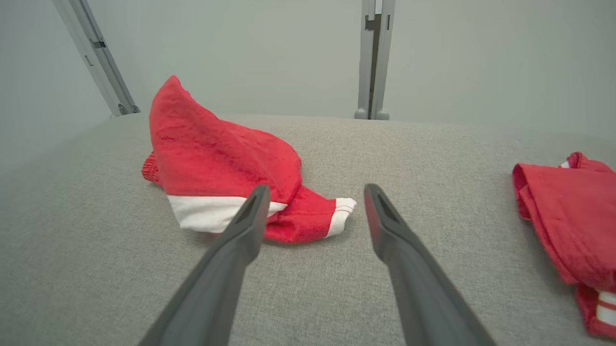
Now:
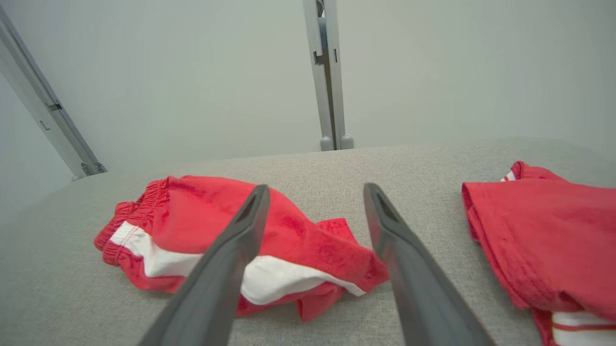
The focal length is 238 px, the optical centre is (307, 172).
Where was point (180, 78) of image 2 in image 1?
[224, 28]
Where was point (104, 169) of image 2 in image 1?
[138, 110]
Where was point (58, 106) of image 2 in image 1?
[102, 44]
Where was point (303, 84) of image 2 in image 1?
[348, 49]
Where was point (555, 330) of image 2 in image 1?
[600, 308]
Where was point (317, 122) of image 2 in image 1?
[355, 92]
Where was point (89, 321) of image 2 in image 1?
[140, 236]
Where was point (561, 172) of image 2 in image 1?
[615, 172]
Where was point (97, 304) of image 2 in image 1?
[147, 222]
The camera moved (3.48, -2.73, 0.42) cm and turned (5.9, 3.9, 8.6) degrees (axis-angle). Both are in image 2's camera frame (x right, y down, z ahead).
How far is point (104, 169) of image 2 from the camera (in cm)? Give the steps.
Same point in image 1: (138, 110)
Lens distortion: small
Corrected for the turn = (138, 110) rotated by (-5.9, -3.9, -8.6) degrees = (109, 161)
Parallax in y = 161 − 169 = -8 px, too small to triangulate
Estimated depth ≈ 101.5 cm
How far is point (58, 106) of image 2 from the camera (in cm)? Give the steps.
Same point in image 1: (102, 44)
Lens distortion: too large to triangulate
Estimated depth ≈ 87.5 cm
